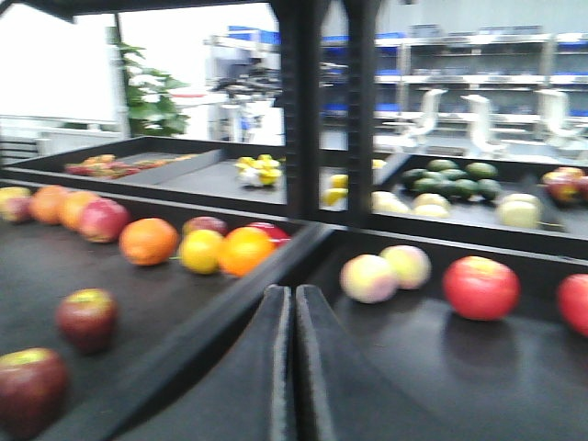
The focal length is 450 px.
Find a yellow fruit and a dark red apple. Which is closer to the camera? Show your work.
Yellow fruit: at (200, 245), depth ≈ 82.0 cm
Dark red apple: at (105, 218), depth ≈ 97.9 cm
Depths: 82.0 < 97.9
Answer: yellow fruit
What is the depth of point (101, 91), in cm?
199.0
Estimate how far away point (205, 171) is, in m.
1.716
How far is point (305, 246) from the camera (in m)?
0.804
